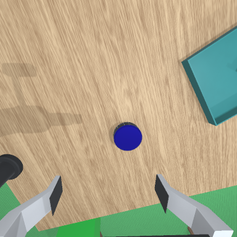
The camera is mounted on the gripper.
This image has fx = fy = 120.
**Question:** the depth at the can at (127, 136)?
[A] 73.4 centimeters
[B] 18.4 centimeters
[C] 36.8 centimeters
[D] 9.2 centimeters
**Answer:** C

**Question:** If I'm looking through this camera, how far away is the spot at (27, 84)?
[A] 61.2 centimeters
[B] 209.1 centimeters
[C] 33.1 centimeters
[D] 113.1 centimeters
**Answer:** C

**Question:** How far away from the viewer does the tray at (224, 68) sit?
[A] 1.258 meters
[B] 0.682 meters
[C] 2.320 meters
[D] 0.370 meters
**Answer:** D

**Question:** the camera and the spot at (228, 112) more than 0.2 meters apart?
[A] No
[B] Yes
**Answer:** B

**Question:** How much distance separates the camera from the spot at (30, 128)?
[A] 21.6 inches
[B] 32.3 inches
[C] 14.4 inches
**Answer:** C

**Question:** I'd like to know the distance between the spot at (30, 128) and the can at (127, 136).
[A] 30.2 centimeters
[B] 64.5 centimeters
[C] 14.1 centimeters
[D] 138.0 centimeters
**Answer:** A

